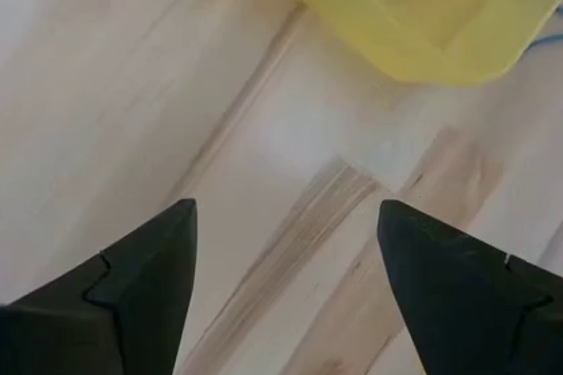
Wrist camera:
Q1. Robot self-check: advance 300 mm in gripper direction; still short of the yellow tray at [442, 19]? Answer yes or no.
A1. no

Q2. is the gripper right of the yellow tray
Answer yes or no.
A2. no

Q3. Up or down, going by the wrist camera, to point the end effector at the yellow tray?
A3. up

